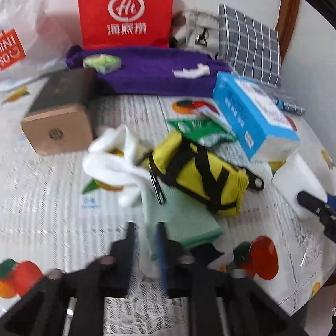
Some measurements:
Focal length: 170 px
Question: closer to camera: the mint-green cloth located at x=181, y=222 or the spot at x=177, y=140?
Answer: The mint-green cloth located at x=181, y=222.

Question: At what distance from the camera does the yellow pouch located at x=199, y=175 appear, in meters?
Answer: Approx. 0.160 m.

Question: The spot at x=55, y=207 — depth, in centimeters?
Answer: Approx. 14.2 cm.

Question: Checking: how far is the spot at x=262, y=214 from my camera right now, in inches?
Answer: Approx. 7.0 in.

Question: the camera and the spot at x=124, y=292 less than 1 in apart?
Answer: No.

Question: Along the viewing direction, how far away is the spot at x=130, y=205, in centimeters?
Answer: Approx. 15.8 cm.

